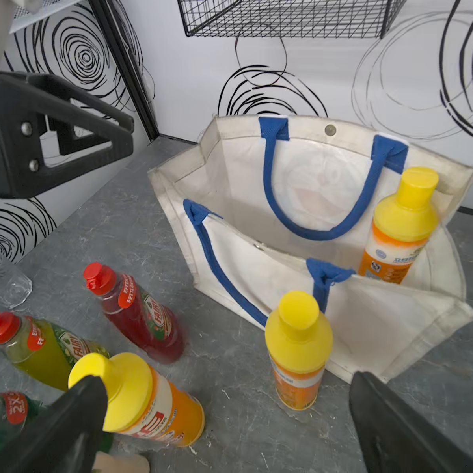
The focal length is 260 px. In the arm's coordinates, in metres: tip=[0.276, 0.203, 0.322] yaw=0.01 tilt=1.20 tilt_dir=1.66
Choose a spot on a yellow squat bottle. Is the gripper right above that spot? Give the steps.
Yellow squat bottle: at (406, 219)
Spot straight below the gripper: (276, 458)
Gap right in the picture ~ 0.150 m
Gap up in the picture ~ 0.151 m
Picture right, in the arm's axes = (cos(yaw), sin(yaw)) = (cos(0.01), sin(0.01)) = (1.000, 0.010)
Picture up, in the arm's axes = (-sin(yaw), cos(yaw)) = (-0.010, 1.000)
Move = gap right * picture right + gap up * picture up = 0.150 * (1.000, 0.010) + 0.151 * (-0.010, 1.000) = (0.148, 0.152) m
New position = tip + move = (0.276, 0.203) + (0.148, 0.152) = (0.424, 0.355) m
Distance to move = sqrt(0.148**2 + 0.152**2) = 0.212 m
Lined up (within 0.02 m)? 0.212 >= 0.02, so no
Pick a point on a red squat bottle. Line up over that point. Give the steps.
Red squat bottle: at (146, 322)
Spot straight below the gripper: (276, 458)
Gap right in the picture ~ -0.146 m
Gap up in the picture ~ 0.123 m
Picture right, in the arm's axes = (cos(yaw), sin(yaw)) = (cos(0.01), sin(0.01)) = (1.000, 0.010)
Picture up, in the arm's axes = (-sin(yaw), cos(yaw)) = (-0.010, 1.000)
Move = gap right * picture right + gap up * picture up = -0.146 * (1.000, 0.010) + 0.123 * (-0.010, 1.000) = (-0.147, 0.122) m
New position = tip + move = (0.276, 0.203) + (-0.147, 0.122) = (0.129, 0.325) m
Distance to move = sqrt((-0.147)**2 + 0.122**2) = 0.191 m
Lined up already (within 0.02 m)? 0.191 >= 0.02, so no
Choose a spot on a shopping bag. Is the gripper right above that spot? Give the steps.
Shopping bag: at (270, 196)
Spot straight below the gripper: (276, 458)
Gap right in the picture ~ 0.033 m (as if seen from straight overhead; perspective puts the point's pixel left of the landing spot)
Gap up in the picture ~ 0.302 m
Picture right, in the arm's axes = (cos(yaw), sin(yaw)) = (cos(0.01), sin(0.01)) = (1.000, 0.010)
Picture up, in the arm's axes = (-sin(yaw), cos(yaw)) = (-0.010, 1.000)
Move = gap right * picture right + gap up * picture up = 0.033 * (1.000, 0.010) + 0.302 * (-0.010, 1.000) = (0.030, 0.302) m
New position = tip + move = (0.276, 0.203) + (0.030, 0.302) = (0.306, 0.505) m
Distance to move = sqrt(0.030**2 + 0.302**2) = 0.303 m
Lined up (within 0.02 m)? 0.303 >= 0.02, so no
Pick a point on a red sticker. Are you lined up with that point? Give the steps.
Red sticker: at (15, 399)
Spot straight below the gripper: (276, 458)
Gap right in the picture ~ -0.248 m
Gap up in the picture ~ 0.034 m
Picture right, in the arm's axes = (cos(yaw), sin(yaw)) = (cos(0.01), sin(0.01)) = (1.000, 0.010)
Picture up, in the arm's axes = (-sin(yaw), cos(yaw)) = (-0.010, 1.000)
Move = gap right * picture right + gap up * picture up = -0.248 * (1.000, 0.010) + 0.034 * (-0.010, 1.000) = (-0.248, 0.032) m
New position = tip + move = (0.276, 0.203) + (-0.248, 0.032) = (0.028, 0.235) m
Distance to move = sqrt((-0.248)**2 + 0.032**2) = 0.250 m
Lined up (within 0.02 m)? 0.250 >= 0.02, so no
